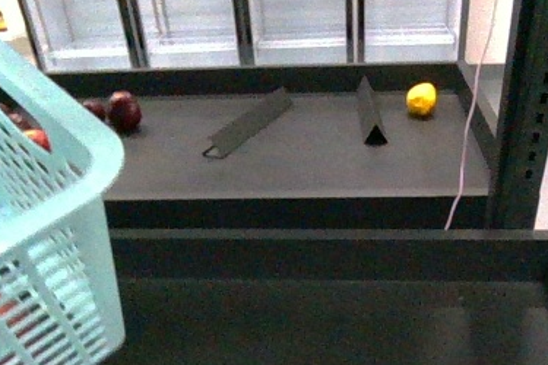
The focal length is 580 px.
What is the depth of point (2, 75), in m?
0.353
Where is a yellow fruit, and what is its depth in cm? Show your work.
Location: (421, 98)
Opposite edges: (421, 82), (421, 118)
Apparent size = 118 − 82 = 36 px
Physical size ≈ 8.4 cm
Depth = focal length × physical size / apparent size = 580 × 8.4 / 36 = 135.3 cm
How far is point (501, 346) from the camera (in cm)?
70.5
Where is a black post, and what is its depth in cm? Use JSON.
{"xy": [541, 59], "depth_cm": 67.5}
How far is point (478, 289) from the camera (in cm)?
80.2
